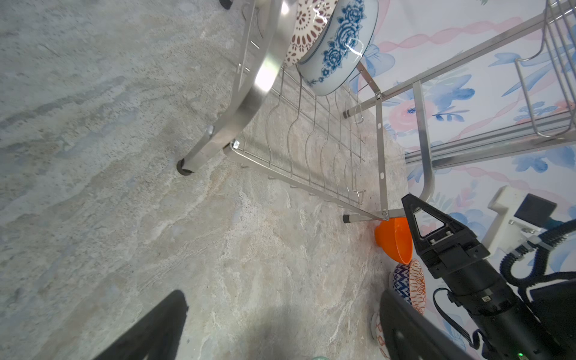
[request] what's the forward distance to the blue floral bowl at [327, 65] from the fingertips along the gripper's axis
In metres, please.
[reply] I'd say 0.200 m.
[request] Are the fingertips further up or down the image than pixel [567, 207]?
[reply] The fingertips are further down in the image.
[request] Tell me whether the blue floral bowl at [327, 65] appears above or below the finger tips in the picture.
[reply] In the picture, the blue floral bowl at [327, 65] is above the finger tips.
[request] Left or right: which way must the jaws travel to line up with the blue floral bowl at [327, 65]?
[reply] Right.
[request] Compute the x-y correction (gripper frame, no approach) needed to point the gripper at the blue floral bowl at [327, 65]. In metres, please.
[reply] The gripper should go 0.050 m right and 0.096 m up.
